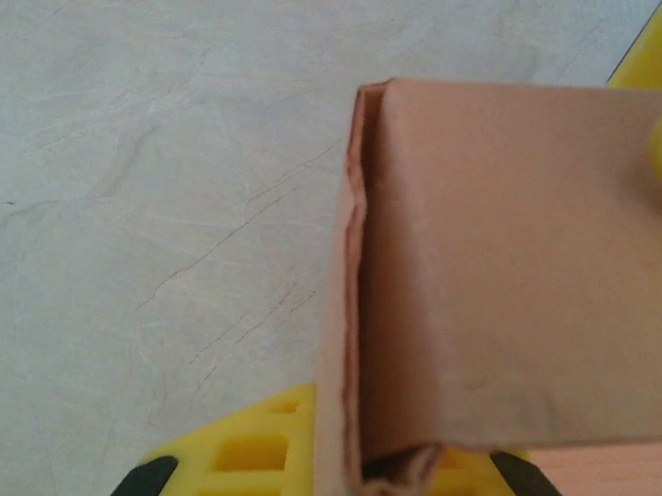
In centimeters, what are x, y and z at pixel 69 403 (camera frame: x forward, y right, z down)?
(11.8, -7.1, 4.2)

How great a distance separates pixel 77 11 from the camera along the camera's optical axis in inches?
8.77

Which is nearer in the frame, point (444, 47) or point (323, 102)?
point (323, 102)

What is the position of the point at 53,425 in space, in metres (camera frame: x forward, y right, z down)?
(0.115, -0.073, 0.047)

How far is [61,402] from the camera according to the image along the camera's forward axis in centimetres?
11.8

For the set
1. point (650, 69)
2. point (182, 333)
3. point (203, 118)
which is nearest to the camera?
point (650, 69)

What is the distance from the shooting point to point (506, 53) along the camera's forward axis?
0.247 m

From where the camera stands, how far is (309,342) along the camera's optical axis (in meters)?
0.136

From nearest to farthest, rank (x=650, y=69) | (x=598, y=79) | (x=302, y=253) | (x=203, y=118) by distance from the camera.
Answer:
1. (x=650, y=69)
2. (x=302, y=253)
3. (x=203, y=118)
4. (x=598, y=79)

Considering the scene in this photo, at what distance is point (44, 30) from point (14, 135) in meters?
0.075

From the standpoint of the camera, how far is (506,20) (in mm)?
271

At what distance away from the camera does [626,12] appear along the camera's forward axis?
29.7 cm

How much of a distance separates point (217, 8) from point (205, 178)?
12.8cm

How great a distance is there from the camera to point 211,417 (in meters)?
0.121

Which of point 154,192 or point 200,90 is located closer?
point 154,192

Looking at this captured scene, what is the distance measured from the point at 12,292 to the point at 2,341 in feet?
0.052

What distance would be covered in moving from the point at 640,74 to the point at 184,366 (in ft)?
0.435

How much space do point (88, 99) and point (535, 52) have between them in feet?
0.779

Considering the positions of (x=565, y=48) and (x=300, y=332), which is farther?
(x=565, y=48)

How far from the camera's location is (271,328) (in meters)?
0.138

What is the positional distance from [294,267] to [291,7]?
17.4 centimetres

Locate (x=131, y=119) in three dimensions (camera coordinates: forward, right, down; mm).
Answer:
(183, -84, -54)

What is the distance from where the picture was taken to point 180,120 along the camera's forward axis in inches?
7.31
